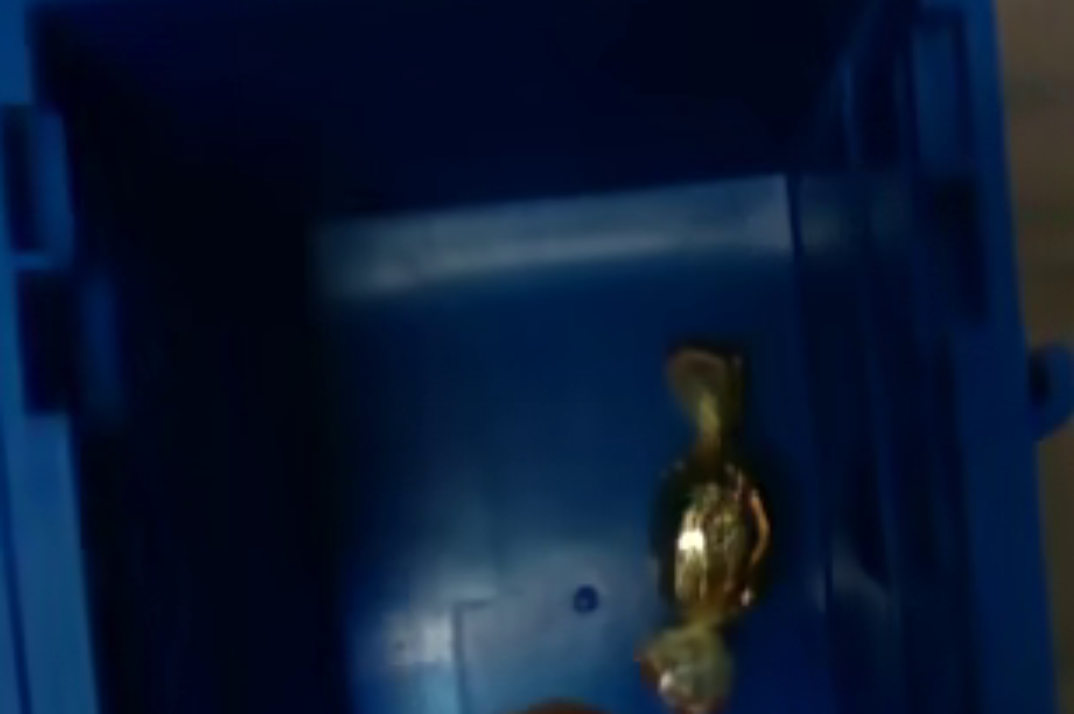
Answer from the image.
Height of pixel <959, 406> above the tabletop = 0.08 meters
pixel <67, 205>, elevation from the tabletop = 0.08 meters
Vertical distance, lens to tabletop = 0.19 meters
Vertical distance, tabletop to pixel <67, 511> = 0.08 meters
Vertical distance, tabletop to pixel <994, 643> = 0.08 meters
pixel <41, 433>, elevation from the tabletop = 0.08 meters
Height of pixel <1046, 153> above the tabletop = 0.00 meters
